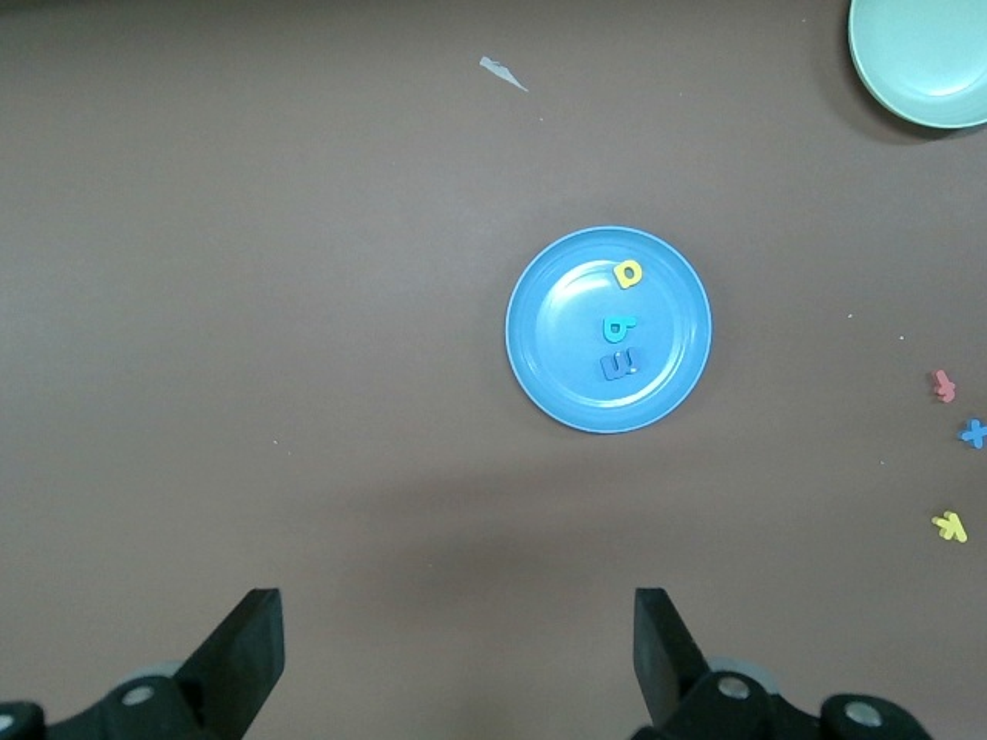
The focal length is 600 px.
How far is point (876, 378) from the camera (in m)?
0.598
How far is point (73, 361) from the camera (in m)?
0.595
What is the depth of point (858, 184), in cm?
58.3
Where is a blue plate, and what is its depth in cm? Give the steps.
Pixel: (608, 309)
Edges: (506, 329), (711, 329)
Apparent size = 711 − 506 = 205 px
Actual size ≈ 19.6 cm
Distance = focal length × actual size ÷ apparent size = 600 × 19.6 ÷ 205 = 57.4 cm
